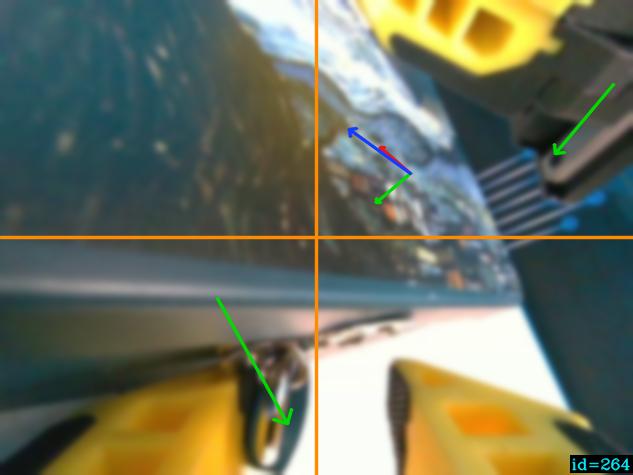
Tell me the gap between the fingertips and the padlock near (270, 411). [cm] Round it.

2

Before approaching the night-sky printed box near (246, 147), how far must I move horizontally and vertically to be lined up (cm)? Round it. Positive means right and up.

[-1, +6]

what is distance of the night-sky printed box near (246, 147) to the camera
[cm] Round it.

6

